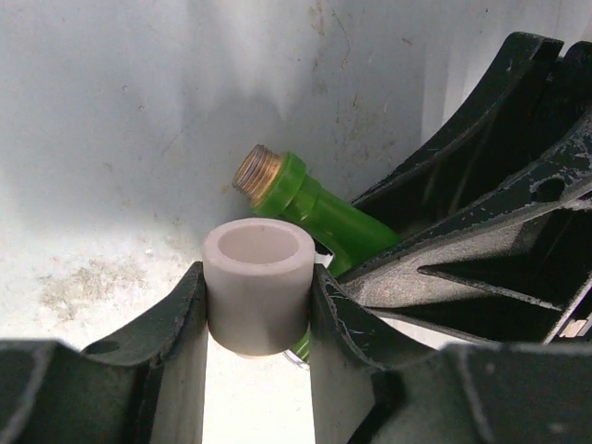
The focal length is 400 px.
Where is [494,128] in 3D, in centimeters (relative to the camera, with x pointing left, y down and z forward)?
(-7.9, -3.7, 16.6)

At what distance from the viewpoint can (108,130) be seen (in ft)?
0.43

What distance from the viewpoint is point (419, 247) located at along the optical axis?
139mm

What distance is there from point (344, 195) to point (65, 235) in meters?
0.12

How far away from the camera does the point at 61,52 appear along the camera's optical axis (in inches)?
4.56

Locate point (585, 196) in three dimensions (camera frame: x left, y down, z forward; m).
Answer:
(-0.086, -0.007, 0.125)

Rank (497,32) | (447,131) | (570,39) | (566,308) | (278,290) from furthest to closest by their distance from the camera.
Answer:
(570,39)
(497,32)
(447,131)
(566,308)
(278,290)

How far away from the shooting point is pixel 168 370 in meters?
0.07

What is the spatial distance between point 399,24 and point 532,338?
140mm

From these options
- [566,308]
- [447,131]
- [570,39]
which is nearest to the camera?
[566,308]

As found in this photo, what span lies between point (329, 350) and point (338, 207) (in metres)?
0.07

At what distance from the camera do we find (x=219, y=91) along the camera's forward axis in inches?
5.75

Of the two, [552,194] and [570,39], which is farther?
[570,39]

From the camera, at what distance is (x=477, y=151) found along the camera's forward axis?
0.17 metres

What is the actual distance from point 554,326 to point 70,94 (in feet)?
0.59

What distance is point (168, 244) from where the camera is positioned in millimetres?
155

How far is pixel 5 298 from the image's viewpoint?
0.422 feet

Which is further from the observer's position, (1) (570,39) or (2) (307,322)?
(1) (570,39)

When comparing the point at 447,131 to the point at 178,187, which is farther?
the point at 447,131

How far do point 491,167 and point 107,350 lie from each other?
164mm

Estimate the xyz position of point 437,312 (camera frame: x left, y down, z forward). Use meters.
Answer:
(-0.053, 0.034, 0.156)

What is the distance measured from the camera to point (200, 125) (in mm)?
146

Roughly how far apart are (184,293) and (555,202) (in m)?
0.11
